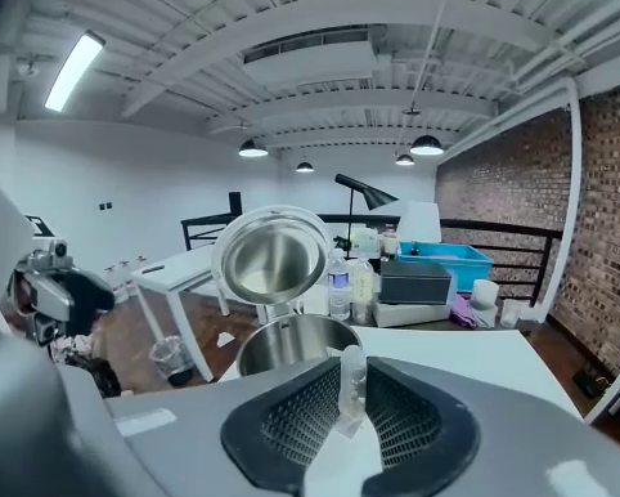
**Question:** How far is the surface at (x=176, y=340) located from the surface at (x=365, y=95)?
**Answer:** 406.9 cm.

**Question:** What's the depth to the surface at (x=476, y=327)?
**Answer:** 43.3 cm.

**Question:** What distance separates the surface at (x=462, y=332) from the surface at (x=360, y=170)?
**Answer:** 577.1 cm.

**Question:** what depth is the surface at (x=462, y=332) at
**Answer:** 42.9 cm.

**Question:** At what distance from the camera does the surface at (x=454, y=296) appear?
**Answer:** 52.9 cm.

**Question:** Is the surface at (x=365, y=95) nearer the camera than the surface at (x=176, y=340), or is it the reverse?
**Answer:** The surface at (x=176, y=340).

